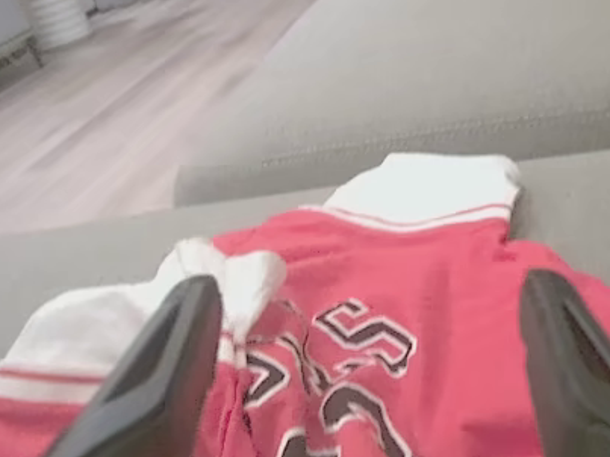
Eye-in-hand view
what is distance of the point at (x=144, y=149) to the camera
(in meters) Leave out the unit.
1.95
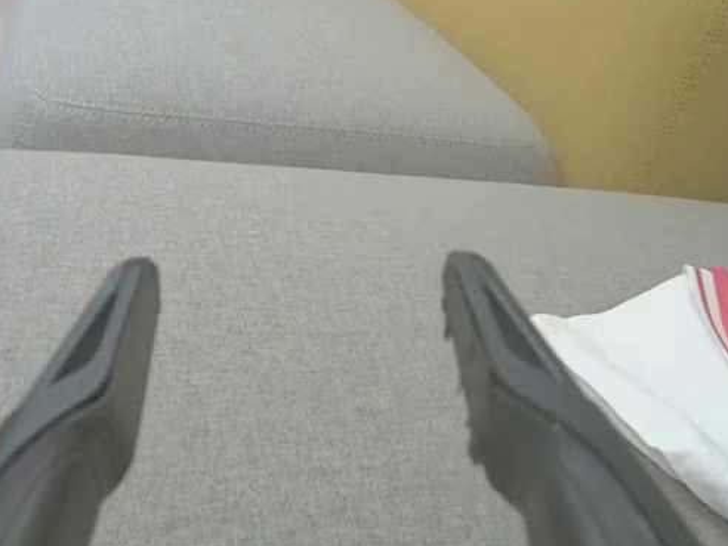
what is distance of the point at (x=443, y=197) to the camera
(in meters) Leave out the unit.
0.48
